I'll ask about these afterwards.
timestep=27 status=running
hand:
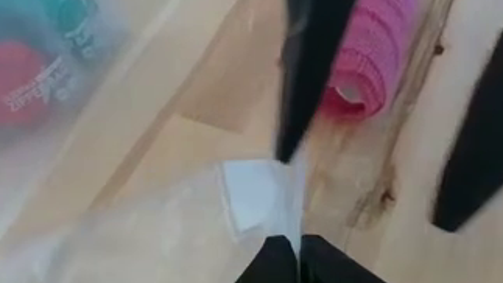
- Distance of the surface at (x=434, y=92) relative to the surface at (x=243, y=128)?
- 10.7 centimetres
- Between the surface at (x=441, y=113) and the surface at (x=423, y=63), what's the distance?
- 3.8 centimetres
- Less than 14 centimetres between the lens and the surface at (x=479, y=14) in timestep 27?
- Nope
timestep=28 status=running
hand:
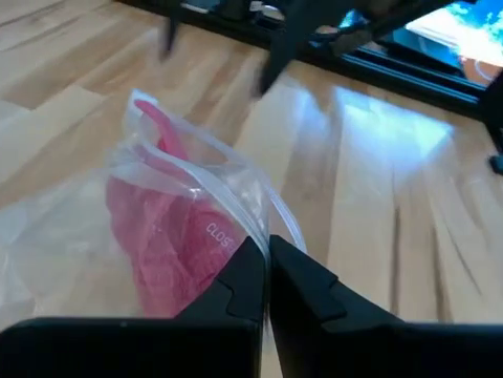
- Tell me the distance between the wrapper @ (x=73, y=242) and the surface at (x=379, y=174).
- 27.5 centimetres
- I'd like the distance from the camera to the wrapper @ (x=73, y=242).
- 20.3 centimetres
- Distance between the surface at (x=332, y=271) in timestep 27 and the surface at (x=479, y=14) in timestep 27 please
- 28.4 centimetres
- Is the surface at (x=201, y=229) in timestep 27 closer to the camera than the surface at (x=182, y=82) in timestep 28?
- Yep
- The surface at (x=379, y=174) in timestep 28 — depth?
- 33.9 centimetres
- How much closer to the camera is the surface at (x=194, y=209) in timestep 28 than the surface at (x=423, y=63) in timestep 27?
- 17.5 centimetres
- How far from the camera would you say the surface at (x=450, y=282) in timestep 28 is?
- 26.5 centimetres
